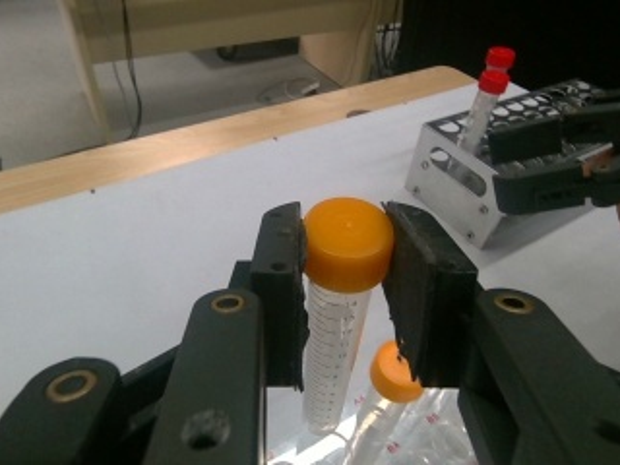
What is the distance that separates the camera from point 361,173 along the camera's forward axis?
44.5cm

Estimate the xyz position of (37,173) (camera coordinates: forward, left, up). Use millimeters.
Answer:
(434, 287, 62)

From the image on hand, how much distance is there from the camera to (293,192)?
41.2 cm

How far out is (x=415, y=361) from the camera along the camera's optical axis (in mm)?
85

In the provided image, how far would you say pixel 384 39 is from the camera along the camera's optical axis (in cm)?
202.8

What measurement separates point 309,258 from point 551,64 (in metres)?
1.296

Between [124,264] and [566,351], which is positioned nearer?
[566,351]

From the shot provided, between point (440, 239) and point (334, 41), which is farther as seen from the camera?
point (334, 41)

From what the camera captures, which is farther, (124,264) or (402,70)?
(402,70)

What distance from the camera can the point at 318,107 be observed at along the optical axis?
583 mm

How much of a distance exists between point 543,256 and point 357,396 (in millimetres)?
221

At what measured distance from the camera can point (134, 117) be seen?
5.816 ft

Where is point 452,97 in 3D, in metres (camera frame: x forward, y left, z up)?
(0.592, -0.199, 0.189)

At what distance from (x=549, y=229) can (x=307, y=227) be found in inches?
14.67

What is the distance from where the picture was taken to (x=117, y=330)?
28.8 centimetres

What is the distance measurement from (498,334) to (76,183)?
0.457 meters

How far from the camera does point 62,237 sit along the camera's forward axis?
34.5 cm
